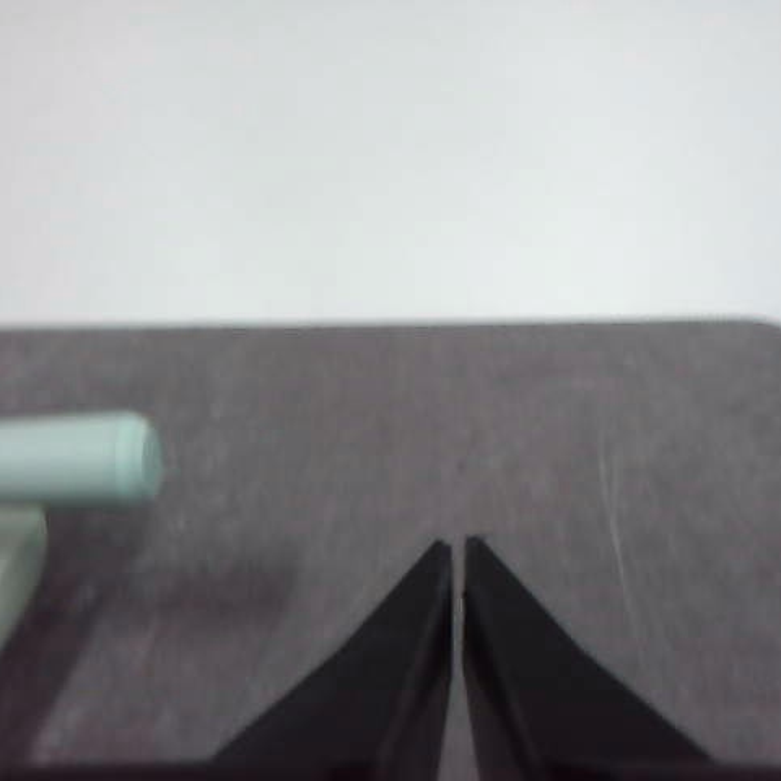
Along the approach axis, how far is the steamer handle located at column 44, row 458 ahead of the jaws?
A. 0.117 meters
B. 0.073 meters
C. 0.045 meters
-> A.
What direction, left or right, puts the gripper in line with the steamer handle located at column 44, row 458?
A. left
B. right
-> A.
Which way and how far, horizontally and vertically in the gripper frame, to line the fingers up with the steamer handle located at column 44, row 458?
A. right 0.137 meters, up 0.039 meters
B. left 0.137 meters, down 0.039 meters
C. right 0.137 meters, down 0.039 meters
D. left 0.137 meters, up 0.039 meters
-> B.
